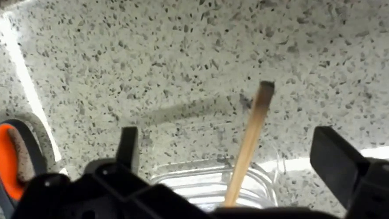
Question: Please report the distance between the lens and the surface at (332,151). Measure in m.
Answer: 0.145 meters from the camera.

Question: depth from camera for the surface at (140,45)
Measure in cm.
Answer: Roughly 22.6 centimeters from the viewpoint.

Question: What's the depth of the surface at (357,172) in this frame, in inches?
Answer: Roughly 5.1 inches from the viewpoint.

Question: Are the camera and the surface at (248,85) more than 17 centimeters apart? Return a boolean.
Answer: True

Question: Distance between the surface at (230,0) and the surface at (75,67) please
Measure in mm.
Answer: That's roughly 124 millimeters.

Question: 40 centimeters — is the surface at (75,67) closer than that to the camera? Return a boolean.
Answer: True

